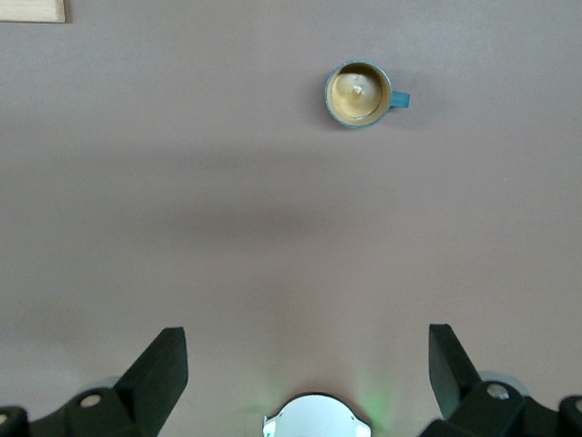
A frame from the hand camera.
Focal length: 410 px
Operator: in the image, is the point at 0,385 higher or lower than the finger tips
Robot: lower
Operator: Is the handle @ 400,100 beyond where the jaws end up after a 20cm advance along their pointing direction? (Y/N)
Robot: Y
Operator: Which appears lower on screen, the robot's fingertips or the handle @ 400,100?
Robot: the robot's fingertips
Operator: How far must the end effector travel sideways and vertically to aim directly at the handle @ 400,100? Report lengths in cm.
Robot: 10.3cm to the right and 12.5cm up
